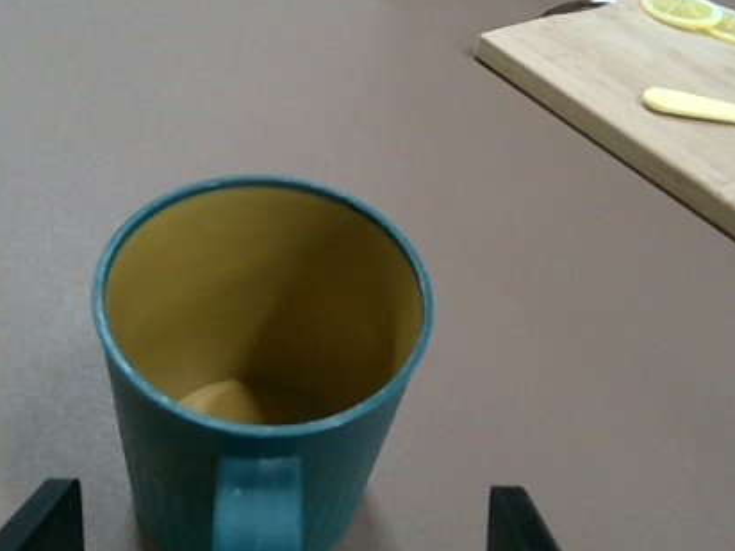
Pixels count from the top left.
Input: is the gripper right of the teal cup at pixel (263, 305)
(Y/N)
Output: Y
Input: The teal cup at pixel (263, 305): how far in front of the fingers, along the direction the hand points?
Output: approx. 7.2 centimeters
